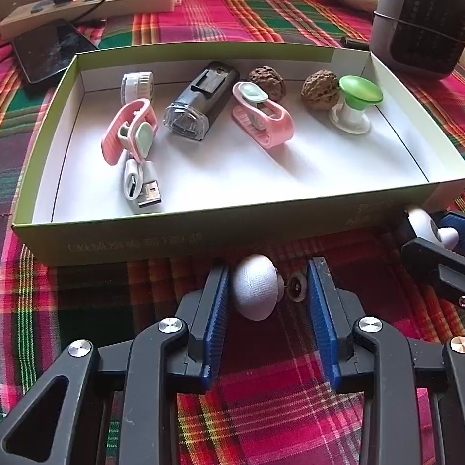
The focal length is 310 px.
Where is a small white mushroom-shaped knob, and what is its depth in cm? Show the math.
Location: (254, 294)
Endpoints: (233, 271), (278, 302)
Size in pixels = √((278 − 233)² + (302 − 271)²) = 55 px
Physical size ≈ 2.0 cm
Depth = focal length × physical size ÷ size in pixels = 310 × 2.0 ÷ 55 = 11.3 cm
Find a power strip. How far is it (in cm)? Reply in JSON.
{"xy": [138, 4], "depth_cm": 30.4}
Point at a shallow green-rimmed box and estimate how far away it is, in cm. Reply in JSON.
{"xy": [219, 228], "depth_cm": 12.3}
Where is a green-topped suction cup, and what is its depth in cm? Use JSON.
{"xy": [356, 101], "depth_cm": 19.9}
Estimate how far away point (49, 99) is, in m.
0.19
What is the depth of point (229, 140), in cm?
18.8
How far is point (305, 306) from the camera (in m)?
0.13
